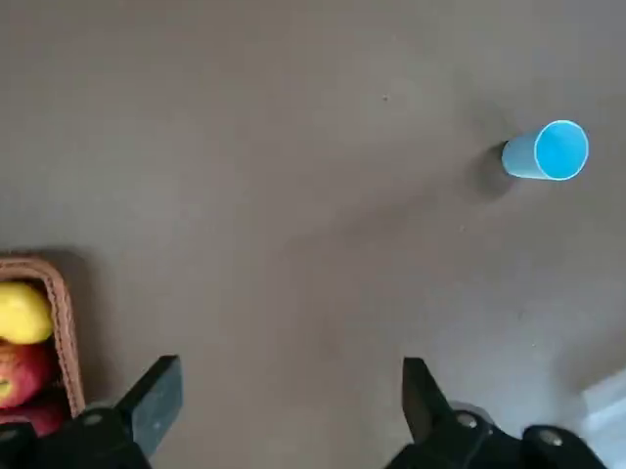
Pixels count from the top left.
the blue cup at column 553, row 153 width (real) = 0.071 metres
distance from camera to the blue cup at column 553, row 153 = 0.506 metres
